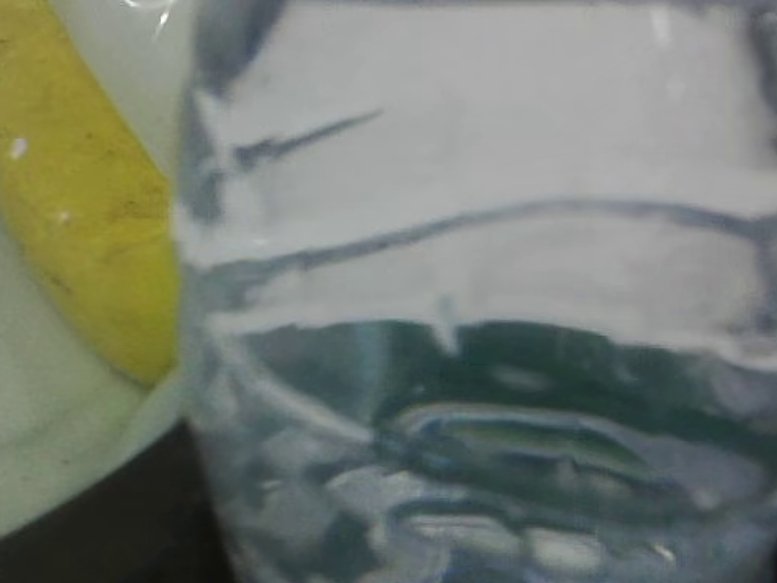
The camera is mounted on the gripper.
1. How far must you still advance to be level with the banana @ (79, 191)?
About 0.079m.
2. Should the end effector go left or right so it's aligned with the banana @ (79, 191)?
Left.
